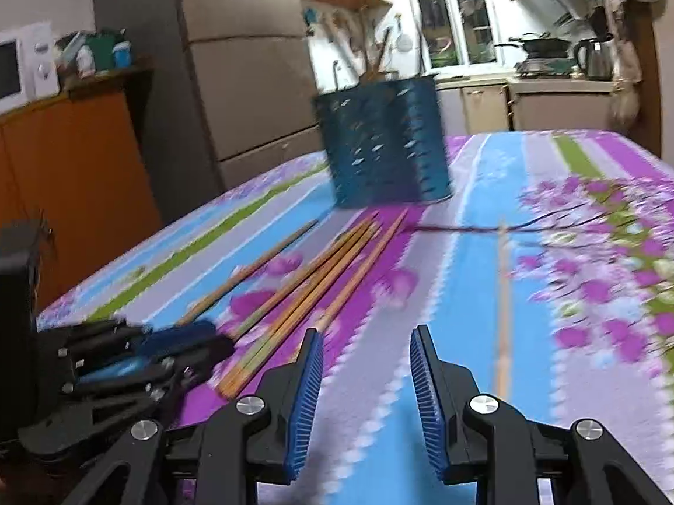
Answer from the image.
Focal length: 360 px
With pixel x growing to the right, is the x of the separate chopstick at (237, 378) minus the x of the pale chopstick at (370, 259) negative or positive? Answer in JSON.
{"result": "negative"}
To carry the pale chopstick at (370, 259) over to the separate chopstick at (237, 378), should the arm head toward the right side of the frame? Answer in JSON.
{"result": "no"}
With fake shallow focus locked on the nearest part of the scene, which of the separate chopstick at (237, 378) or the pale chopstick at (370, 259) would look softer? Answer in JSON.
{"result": "the pale chopstick"}
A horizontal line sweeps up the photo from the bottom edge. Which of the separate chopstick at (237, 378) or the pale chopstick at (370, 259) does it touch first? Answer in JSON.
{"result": "the separate chopstick"}
